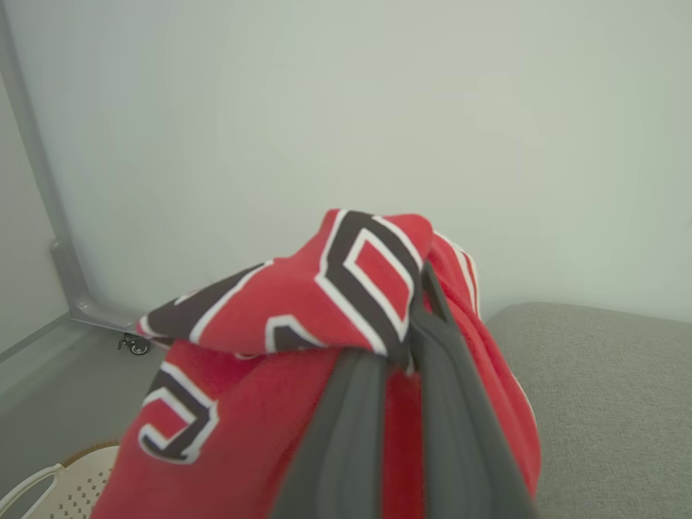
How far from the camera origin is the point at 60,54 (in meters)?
0.63

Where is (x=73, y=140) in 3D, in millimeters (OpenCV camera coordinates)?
(-515, -227, 710)

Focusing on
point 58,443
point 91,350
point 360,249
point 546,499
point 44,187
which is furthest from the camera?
point 91,350

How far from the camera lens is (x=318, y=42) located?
0.49m

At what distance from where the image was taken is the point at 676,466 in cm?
24.4

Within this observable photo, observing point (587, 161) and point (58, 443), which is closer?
point (587, 161)

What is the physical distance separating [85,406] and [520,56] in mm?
958

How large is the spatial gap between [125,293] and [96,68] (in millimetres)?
477

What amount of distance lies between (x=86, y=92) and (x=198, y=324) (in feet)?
2.51

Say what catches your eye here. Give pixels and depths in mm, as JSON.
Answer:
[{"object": "jersey", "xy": [300, 303], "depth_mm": 78}]

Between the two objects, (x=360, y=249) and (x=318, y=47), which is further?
(x=318, y=47)

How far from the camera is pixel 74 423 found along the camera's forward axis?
0.70m

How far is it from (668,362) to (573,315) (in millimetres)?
118

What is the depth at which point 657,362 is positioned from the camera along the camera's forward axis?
0.34m

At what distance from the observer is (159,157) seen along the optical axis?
66.5 cm

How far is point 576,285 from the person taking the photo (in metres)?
0.52

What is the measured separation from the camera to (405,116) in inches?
19.34

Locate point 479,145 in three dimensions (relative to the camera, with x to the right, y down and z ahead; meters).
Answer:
(0.186, -0.160, 0.474)
